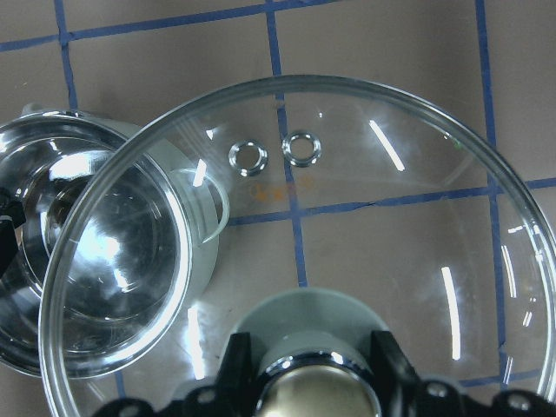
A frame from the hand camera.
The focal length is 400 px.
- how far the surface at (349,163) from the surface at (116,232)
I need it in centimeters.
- My estimate is 26.9 cm.
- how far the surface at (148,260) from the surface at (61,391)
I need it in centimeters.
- My estimate is 25.0 cm.
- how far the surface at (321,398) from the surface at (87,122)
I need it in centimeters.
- My estimate is 31.5 cm.
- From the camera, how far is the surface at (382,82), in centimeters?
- 46.0 cm from the camera.
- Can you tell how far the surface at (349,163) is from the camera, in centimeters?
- It's about 46.2 cm away.
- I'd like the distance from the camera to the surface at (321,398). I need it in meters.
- Looks like 0.124 m.
